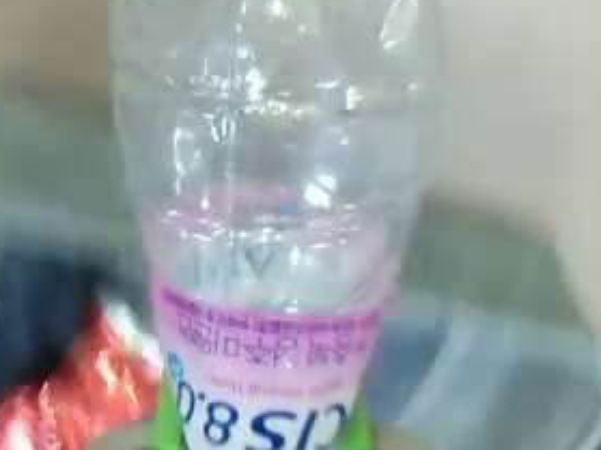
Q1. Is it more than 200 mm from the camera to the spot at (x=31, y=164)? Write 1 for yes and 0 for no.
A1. 1

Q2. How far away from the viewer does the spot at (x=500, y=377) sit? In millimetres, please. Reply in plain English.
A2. I'd say 352 mm.

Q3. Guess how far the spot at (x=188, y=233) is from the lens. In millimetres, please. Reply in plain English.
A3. Roughly 105 mm.

